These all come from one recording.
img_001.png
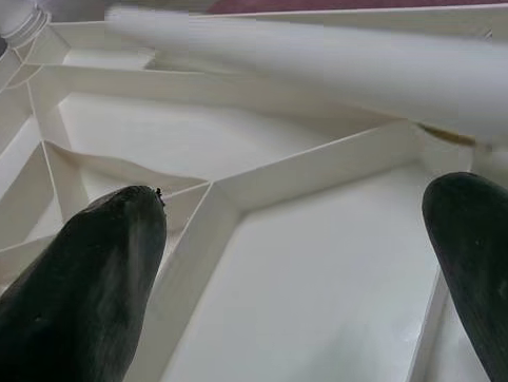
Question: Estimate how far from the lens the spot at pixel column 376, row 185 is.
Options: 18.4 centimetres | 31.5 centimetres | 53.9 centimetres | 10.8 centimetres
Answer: 18.4 centimetres

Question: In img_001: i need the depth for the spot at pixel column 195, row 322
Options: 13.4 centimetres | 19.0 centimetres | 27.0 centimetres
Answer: 19.0 centimetres

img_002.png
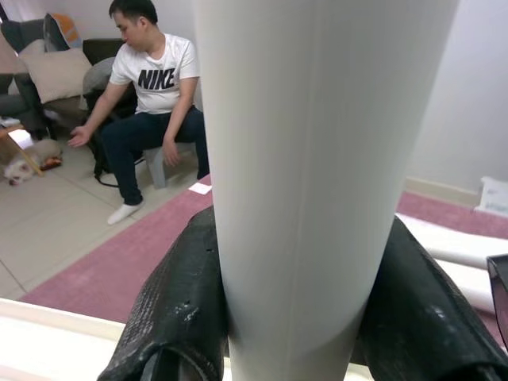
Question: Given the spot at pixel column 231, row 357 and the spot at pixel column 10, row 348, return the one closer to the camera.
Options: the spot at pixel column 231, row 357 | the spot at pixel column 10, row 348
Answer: the spot at pixel column 231, row 357

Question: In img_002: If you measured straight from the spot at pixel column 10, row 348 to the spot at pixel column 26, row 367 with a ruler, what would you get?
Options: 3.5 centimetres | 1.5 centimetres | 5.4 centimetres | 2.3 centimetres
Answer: 3.5 centimetres

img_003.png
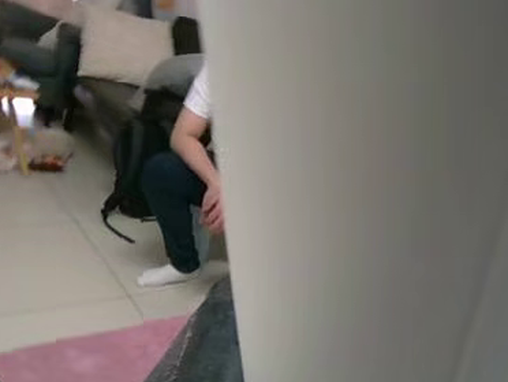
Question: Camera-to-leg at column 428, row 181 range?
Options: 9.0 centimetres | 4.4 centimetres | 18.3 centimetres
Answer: 4.4 centimetres

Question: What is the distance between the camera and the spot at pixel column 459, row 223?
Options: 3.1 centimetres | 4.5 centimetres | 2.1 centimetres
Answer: 4.5 centimetres

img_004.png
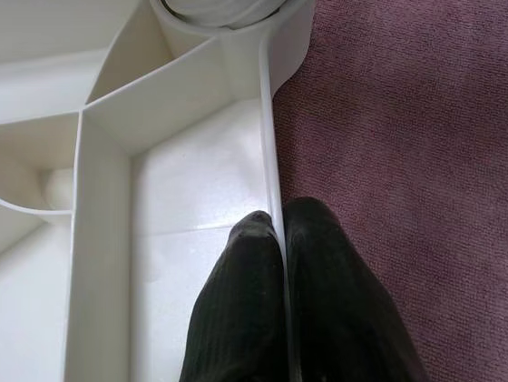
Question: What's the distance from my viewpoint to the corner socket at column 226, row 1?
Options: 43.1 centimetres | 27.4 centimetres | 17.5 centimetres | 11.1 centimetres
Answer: 11.1 centimetres

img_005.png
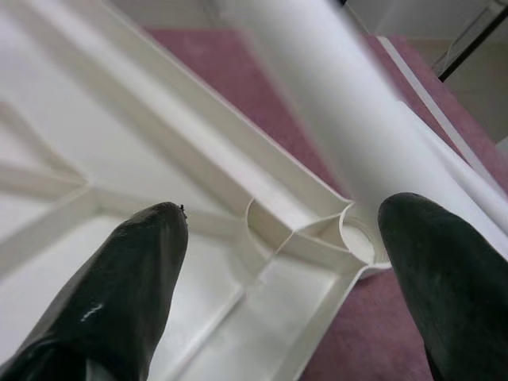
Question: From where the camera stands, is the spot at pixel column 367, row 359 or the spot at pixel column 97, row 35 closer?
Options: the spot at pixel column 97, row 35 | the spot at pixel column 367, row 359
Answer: the spot at pixel column 367, row 359

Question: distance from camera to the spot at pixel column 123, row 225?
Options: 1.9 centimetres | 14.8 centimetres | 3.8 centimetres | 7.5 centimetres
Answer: 7.5 centimetres

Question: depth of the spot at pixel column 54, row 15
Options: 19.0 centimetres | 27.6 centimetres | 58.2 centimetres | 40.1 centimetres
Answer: 27.6 centimetres

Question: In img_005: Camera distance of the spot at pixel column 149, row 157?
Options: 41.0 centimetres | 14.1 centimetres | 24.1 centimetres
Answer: 24.1 centimetres

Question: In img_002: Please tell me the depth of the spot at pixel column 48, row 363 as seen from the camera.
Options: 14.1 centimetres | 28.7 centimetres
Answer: 28.7 centimetres

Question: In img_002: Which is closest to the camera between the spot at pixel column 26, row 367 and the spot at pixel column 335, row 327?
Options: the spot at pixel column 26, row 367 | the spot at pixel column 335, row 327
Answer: the spot at pixel column 335, row 327

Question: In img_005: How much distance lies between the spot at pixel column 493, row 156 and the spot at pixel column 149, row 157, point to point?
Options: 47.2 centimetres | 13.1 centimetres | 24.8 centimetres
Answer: 47.2 centimetres

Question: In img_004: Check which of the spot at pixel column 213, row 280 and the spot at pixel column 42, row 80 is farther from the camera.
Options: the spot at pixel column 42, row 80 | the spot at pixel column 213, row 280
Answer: the spot at pixel column 42, row 80

